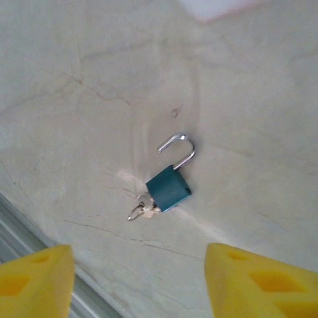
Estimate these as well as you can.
Measured sideways from the fingers, the position of the padlock at [169, 187] is 0.022 m right.
The remaining forward travel before the fingers are even with the padlock at [169, 187] is 0.080 m.
